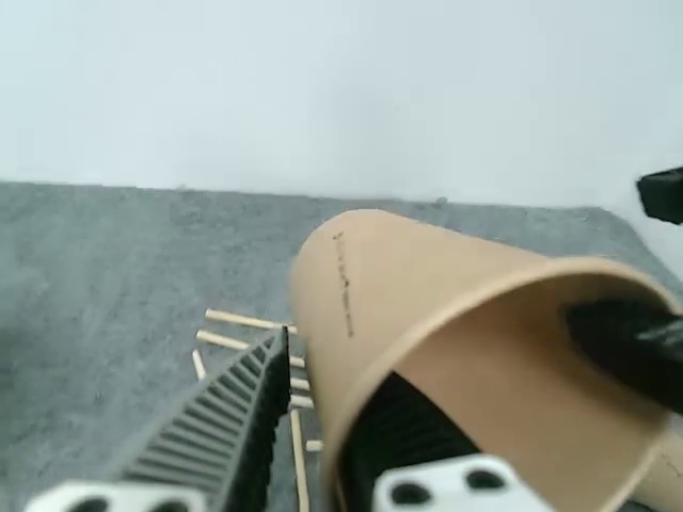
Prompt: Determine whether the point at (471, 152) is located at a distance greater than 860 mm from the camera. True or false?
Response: False

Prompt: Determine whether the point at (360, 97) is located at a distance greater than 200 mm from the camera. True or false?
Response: True

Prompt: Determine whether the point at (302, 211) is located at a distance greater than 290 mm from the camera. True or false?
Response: True

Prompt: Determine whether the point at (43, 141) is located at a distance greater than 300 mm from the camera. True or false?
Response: True

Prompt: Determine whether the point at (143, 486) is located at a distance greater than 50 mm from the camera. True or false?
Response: True

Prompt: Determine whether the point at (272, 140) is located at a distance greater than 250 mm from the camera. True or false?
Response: True

